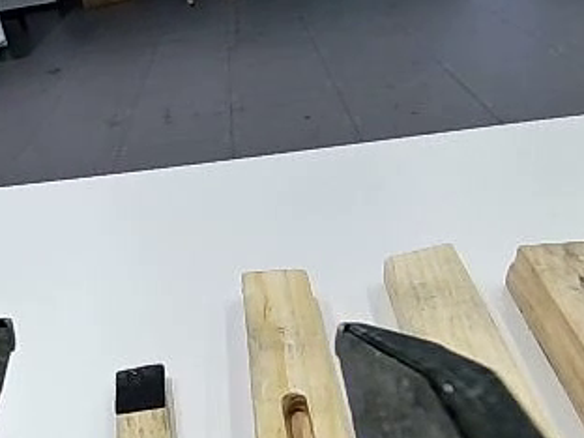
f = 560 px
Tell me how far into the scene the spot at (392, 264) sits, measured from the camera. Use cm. Approx. 31.4 centimetres.
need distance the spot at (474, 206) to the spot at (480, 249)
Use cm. Approx. 4.7 centimetres.
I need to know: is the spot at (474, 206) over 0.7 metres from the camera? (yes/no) No.
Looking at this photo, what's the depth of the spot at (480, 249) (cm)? Approx. 35.5 centimetres.
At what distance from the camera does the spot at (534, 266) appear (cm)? Approx. 29.6 centimetres.
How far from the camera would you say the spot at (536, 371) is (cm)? Approx. 27.0 centimetres.
